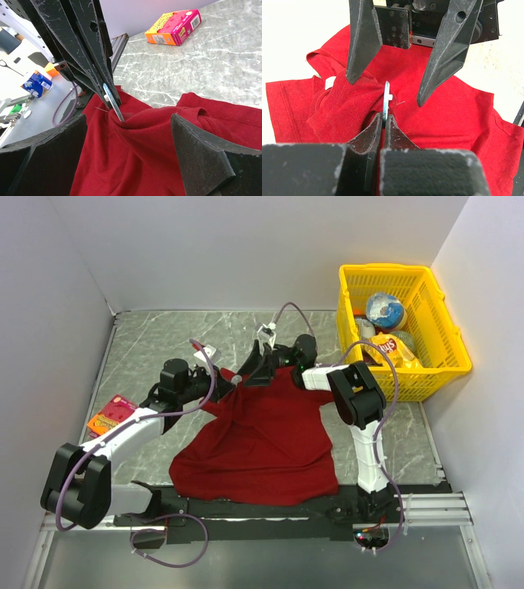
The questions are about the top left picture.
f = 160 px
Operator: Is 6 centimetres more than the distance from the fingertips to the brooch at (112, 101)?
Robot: yes
